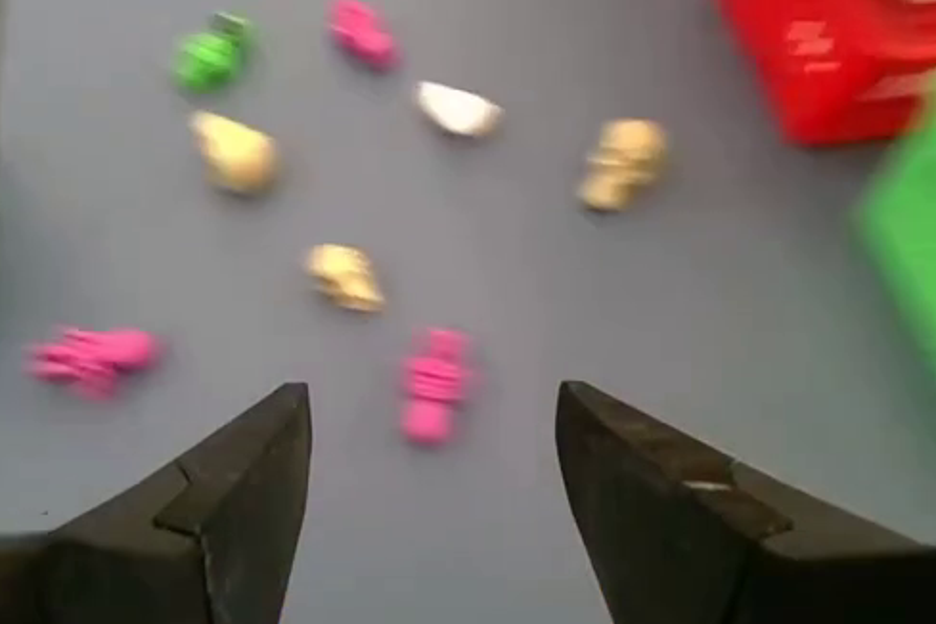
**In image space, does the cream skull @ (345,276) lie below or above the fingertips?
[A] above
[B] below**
A

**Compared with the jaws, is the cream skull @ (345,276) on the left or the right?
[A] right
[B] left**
B

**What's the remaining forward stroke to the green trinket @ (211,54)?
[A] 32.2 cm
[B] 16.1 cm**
B

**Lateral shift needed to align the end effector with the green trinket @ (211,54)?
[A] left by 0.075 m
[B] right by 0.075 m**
A

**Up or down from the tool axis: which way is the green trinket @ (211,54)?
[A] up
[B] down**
A

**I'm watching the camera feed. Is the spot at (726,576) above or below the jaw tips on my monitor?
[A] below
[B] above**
A

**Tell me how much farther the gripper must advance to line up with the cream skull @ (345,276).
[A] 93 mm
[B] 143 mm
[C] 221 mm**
A

